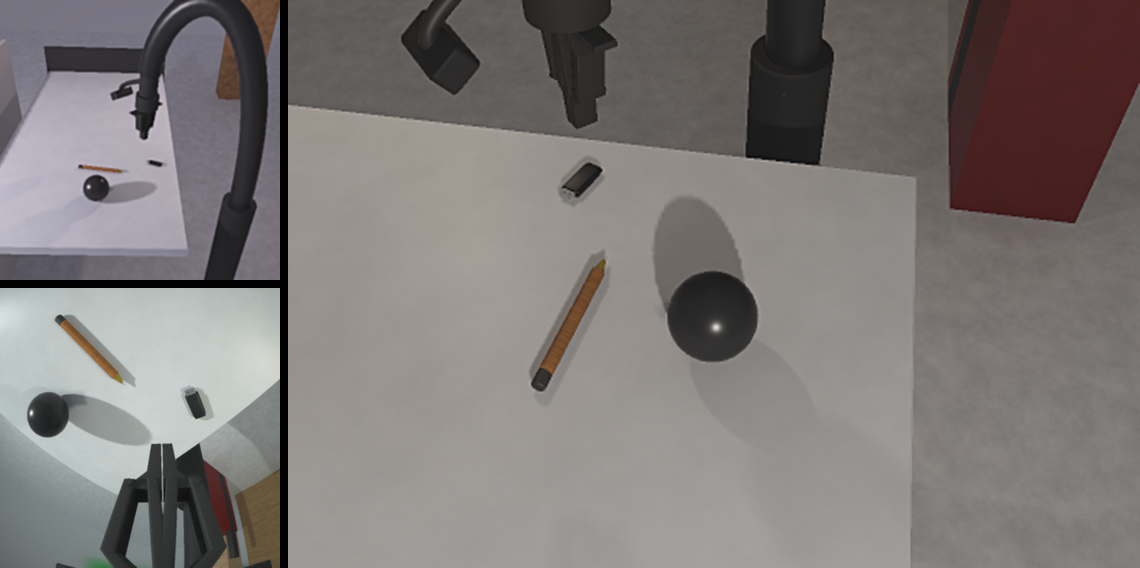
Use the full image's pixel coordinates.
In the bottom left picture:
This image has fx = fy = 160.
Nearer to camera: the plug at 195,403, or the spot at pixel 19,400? The plug at 195,403 is in front.
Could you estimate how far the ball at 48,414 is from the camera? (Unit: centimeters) Looks like 19.3 centimeters.
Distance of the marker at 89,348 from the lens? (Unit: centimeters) Around 17.9 centimeters.
